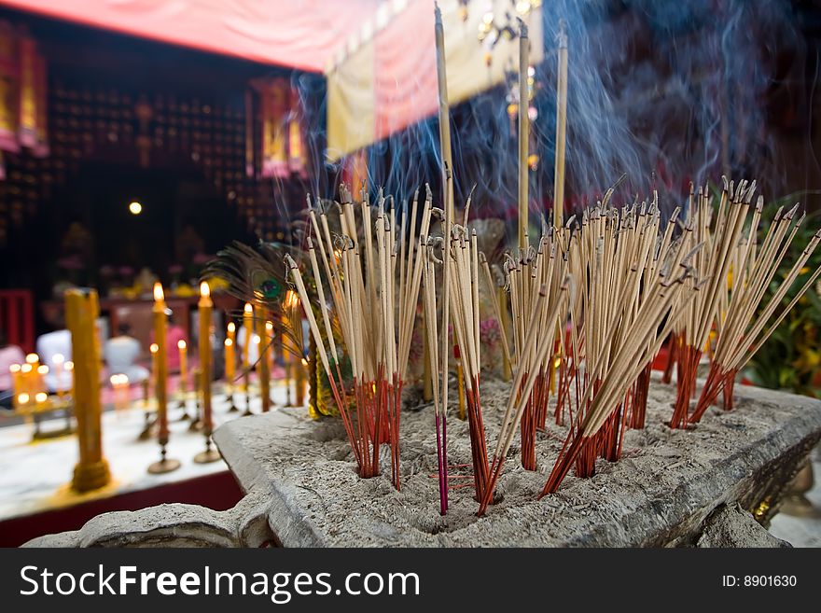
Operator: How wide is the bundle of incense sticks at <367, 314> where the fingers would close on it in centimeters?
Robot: approx. 11.3 cm
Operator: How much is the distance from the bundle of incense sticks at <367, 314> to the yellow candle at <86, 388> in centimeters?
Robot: approx. 50.0 cm
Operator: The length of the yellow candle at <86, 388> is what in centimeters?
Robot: approx. 29.4 cm
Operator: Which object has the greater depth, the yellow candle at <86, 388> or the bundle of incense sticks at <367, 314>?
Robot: the yellow candle
